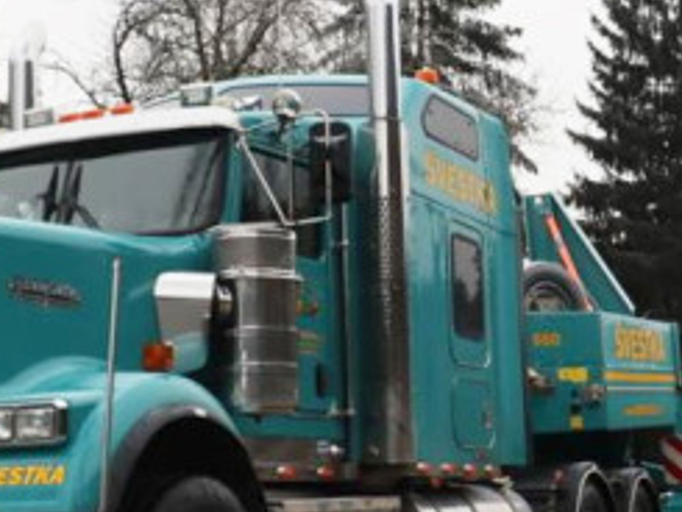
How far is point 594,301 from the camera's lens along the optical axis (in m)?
13.8

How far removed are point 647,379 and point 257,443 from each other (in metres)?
5.74

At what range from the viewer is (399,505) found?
29.3 feet

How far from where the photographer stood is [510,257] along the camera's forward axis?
1122 centimetres

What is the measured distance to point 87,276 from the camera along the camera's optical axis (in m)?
7.38

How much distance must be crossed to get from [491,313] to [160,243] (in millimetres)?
3344

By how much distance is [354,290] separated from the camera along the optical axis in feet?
29.3

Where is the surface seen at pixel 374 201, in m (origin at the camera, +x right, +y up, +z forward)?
(0.18, 0.29, 8.88)

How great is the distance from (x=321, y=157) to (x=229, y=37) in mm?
22675

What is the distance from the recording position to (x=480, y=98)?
34.4 metres

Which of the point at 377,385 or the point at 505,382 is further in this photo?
the point at 505,382

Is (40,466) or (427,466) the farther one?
(427,466)

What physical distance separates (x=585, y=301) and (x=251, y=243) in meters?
5.55

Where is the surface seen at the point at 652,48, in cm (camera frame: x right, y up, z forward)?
(719, 478, 3781)

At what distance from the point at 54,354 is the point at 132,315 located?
0.54 metres

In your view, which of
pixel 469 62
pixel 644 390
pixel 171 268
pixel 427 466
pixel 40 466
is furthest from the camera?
pixel 469 62

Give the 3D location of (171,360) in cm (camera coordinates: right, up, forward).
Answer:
(-74, -46, 750)

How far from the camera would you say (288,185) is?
8474 millimetres

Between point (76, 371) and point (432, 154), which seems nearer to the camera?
point (76, 371)

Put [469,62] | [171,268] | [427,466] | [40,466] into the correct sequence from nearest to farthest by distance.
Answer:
[40,466] < [171,268] < [427,466] < [469,62]

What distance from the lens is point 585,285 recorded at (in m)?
13.8

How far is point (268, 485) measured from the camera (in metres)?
8.20

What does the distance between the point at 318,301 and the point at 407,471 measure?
3.78 ft
